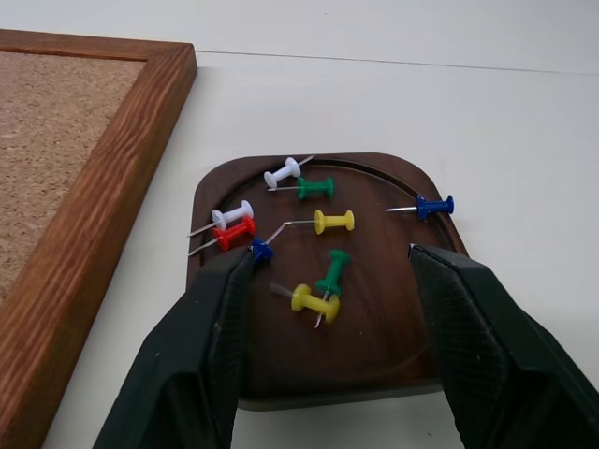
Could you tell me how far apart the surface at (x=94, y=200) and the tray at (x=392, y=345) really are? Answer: 11.1 cm
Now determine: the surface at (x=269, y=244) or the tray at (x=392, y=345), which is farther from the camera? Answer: the surface at (x=269, y=244)
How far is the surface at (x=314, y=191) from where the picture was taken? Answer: 14.9 cm
